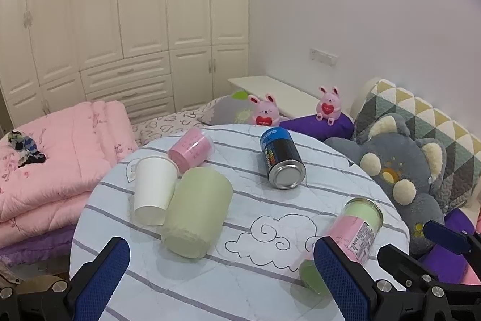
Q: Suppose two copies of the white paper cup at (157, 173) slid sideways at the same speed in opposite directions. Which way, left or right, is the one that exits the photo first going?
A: left
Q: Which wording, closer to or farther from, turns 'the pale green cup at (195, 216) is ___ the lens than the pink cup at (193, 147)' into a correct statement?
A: closer to
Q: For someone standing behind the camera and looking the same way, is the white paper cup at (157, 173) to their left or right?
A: left
